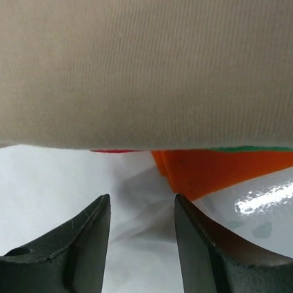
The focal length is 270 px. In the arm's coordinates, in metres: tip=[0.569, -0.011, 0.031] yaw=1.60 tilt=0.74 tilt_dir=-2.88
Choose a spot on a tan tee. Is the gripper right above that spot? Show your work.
Tan tee: at (125, 69)
Going straight down, the gripper lands at: (145, 196)
Gap right in the image ~ 0.016 m, ignoring height (the point only appears left of the landing spot because of the viewpoint)
Gap up in the image ~ 0.053 m
Image right, in the arm's axes = (cos(yaw), sin(yaw)) = (cos(1.60), sin(1.60)) = (-0.029, 1.000)
Image up, in the arm's axes = (-sin(yaw), cos(yaw)) = (-1.000, -0.029)
Move = gap right * image right + gap up * image up = 0.016 * (-0.029, 1.000) + 0.053 * (-1.000, -0.029) = (-0.053, 0.014) m
Target = tip + move = (0.569, -0.011) + (-0.053, 0.014) = (0.516, 0.003) m
Distance to move = sqrt((-0.053)**2 + 0.014**2) = 0.055 m
Lined up (within 0.02 m)? 0.055 >= 0.02, so no
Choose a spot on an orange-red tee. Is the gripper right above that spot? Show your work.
Orange-red tee: at (228, 169)
Going straight down, the gripper lands at: (145, 196)
Gap right in the image ~ 0.045 m
Gap up in the image ~ 0.021 m
Image right, in the arm's axes = (cos(yaw), sin(yaw)) = (cos(1.60), sin(1.60)) = (-0.029, 1.000)
Image up, in the arm's axes = (-sin(yaw), cos(yaw)) = (-1.000, -0.029)
Move = gap right * image right + gap up * image up = 0.045 * (-0.029, 1.000) + 0.021 * (-1.000, -0.029) = (-0.022, 0.044) m
Target = tip + move = (0.569, -0.011) + (-0.022, 0.044) = (0.547, 0.033) m
Distance to move = sqrt((-0.022)**2 + 0.044**2) = 0.049 m
Lined up (within 0.02 m)? 0.049 >= 0.02, so no
